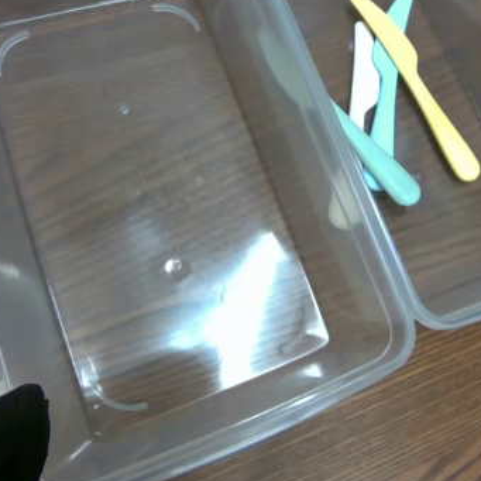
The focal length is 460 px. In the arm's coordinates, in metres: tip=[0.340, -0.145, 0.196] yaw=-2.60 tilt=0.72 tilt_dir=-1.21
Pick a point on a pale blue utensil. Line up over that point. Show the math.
Pale blue utensil: at (402, 188)
Where the gripper would land: (219, 379)
Offset right in the image ~ 0.121 m
Offset up in the image ~ 0.131 m
Image right, in the arm's axes = (cos(yaw), sin(yaw)) = (cos(-2.60), sin(-2.60)) = (-0.857, -0.516)
Image up, in the arm's axes = (-sin(yaw), cos(yaw)) = (0.516, -0.857)
Move = offset right * image right + offset up * image up = 0.121 * (-0.857, -0.516) + 0.131 * (0.516, -0.857) = (-0.036, -0.175) m
Goal = tip + move = (0.340, -0.145) + (-0.036, -0.175) = (0.304, -0.320) m
Length of the move = sqrt((-0.036)**2 + (-0.175)**2) = 0.179 m
Lined up before moving (within 0.02 m)? 0.179 >= 0.02, so no
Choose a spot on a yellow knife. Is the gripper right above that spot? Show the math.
Yellow knife: at (459, 154)
Where the gripper would land: (219, 379)
Offset right in the image ~ 0.169 m
Offset up in the image ~ 0.163 m
Image right, in the arm's axes = (cos(yaw), sin(yaw)) = (cos(-2.60), sin(-2.60)) = (-0.857, -0.516)
Image up, in the arm's axes = (-sin(yaw), cos(yaw)) = (0.516, -0.857)
Move = offset right * image right + offset up * image up = 0.169 * (-0.857, -0.516) + 0.163 * (0.516, -0.857) = (-0.061, -0.227) m
Goal = tip + move = (0.340, -0.145) + (-0.061, -0.227) = (0.279, -0.372) m
Length of the move = sqrt((-0.061)**2 + (-0.227)**2) = 0.235 m
Lined up (within 0.02 m)? 0.235 >= 0.02, so no
